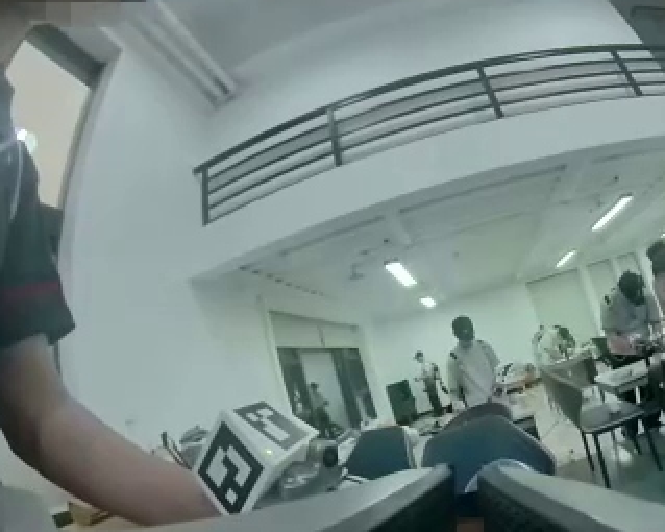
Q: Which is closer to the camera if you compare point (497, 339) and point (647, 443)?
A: point (647, 443)
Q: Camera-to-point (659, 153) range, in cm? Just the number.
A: 235
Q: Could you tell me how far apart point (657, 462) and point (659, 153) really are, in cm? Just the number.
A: 361
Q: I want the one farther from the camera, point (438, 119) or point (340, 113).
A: point (340, 113)
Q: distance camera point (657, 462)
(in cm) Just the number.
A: 96
